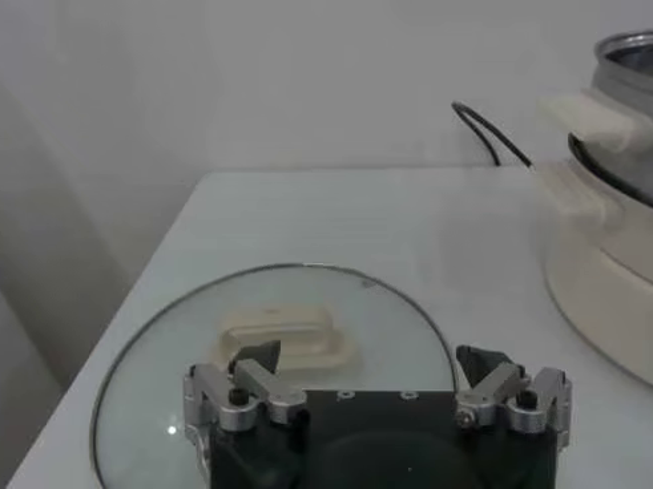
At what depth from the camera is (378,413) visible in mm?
151

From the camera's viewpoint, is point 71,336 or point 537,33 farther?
point 71,336

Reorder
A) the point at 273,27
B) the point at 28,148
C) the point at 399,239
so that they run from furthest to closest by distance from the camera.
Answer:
the point at 28,148
the point at 273,27
the point at 399,239

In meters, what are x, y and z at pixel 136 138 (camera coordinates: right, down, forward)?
(-0.275, -0.153, 0.647)

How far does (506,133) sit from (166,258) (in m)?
0.497

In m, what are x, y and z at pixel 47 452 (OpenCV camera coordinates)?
(-0.198, 0.148, 0.316)

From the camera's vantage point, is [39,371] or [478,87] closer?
[478,87]

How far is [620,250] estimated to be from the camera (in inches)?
12.34

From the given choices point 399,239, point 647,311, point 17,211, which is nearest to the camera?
point 647,311

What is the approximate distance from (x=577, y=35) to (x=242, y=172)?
49.8cm

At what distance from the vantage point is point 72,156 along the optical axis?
663mm

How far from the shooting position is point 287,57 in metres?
0.583

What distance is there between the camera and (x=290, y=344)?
1.074 ft

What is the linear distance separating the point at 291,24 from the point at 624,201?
1.454 feet

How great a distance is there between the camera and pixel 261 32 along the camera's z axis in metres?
0.566

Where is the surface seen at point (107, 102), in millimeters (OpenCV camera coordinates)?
(-304, -196, 620)

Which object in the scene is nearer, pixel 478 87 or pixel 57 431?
pixel 57 431

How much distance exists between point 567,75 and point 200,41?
1.623 feet

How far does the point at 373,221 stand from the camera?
0.546 m

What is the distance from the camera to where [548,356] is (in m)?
0.362

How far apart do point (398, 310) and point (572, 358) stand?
0.154 m

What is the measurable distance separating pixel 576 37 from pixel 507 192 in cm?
21.6

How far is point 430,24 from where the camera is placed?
55.4 centimetres
